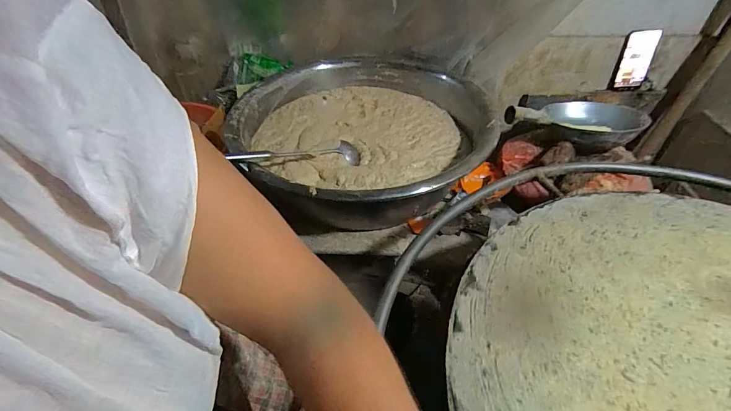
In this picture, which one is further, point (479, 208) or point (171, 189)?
point (479, 208)

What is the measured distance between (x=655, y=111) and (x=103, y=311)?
1.36m

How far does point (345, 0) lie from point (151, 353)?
1.06 meters

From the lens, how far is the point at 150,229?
0.593ft

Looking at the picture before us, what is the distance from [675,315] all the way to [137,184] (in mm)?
538

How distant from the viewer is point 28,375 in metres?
0.15

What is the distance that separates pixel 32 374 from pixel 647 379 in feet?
1.58

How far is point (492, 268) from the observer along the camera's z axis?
0.47 meters

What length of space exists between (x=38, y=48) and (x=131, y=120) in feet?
0.13

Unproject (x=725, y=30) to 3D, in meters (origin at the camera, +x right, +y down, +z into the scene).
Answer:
(0.913, -0.445, 0.925)

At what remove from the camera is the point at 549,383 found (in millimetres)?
363

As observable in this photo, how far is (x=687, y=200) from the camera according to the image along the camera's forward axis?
1.831 feet

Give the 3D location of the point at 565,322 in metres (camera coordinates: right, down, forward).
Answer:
(0.224, 0.132, 0.410)

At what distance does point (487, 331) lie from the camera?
1.331 feet

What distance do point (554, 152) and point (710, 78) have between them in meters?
0.58

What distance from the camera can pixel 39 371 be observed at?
6.00 inches

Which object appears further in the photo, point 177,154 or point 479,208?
point 479,208

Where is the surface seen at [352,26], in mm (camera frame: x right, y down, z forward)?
(-36, -515, 1050)

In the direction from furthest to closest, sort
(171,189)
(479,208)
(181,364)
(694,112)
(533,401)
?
(694,112), (479,208), (533,401), (181,364), (171,189)

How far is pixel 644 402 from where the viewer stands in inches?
13.75

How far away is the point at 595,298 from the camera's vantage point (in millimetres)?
433

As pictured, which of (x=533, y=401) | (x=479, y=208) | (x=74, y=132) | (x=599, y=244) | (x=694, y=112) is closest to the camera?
(x=74, y=132)
